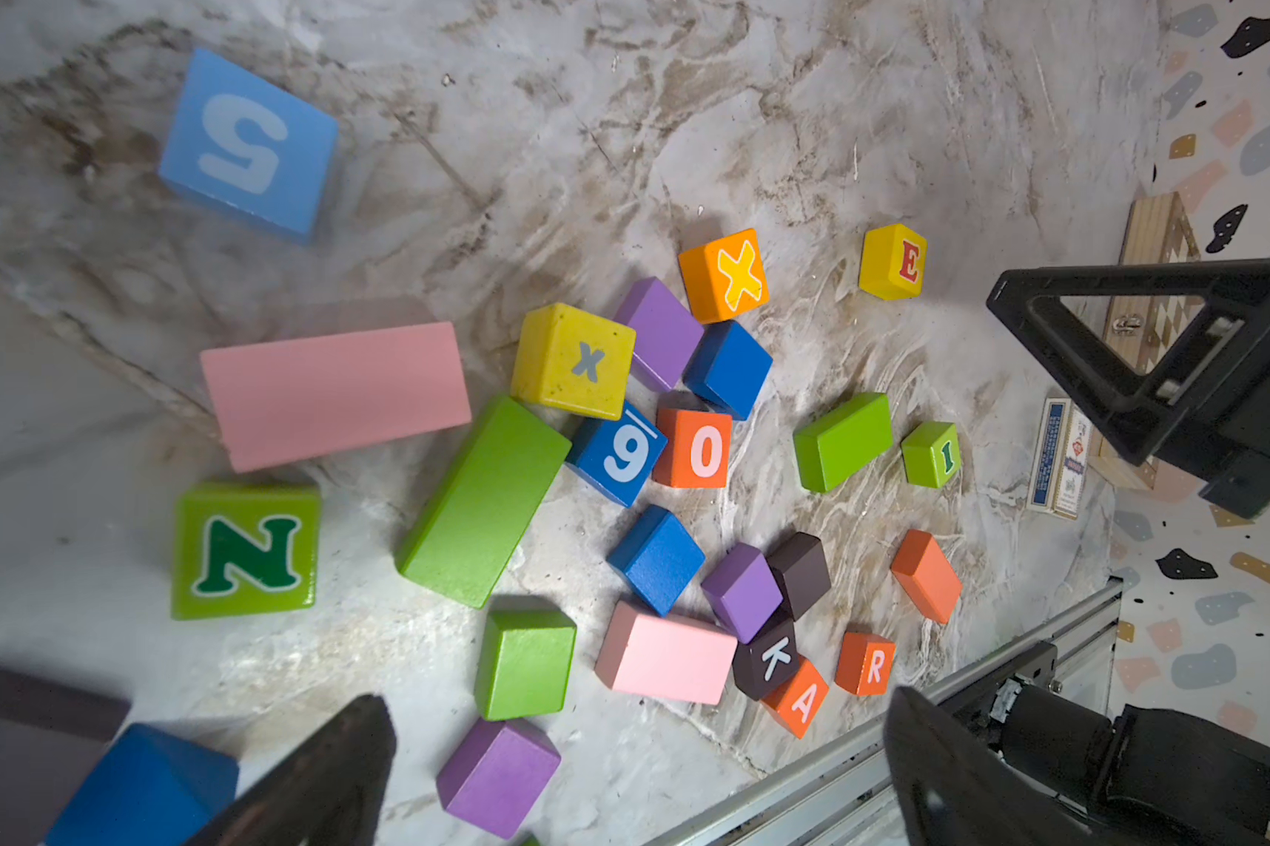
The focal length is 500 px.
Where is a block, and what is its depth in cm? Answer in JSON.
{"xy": [248, 150], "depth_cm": 12.1}
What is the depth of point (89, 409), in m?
0.122
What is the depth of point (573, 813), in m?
0.206
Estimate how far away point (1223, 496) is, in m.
0.161
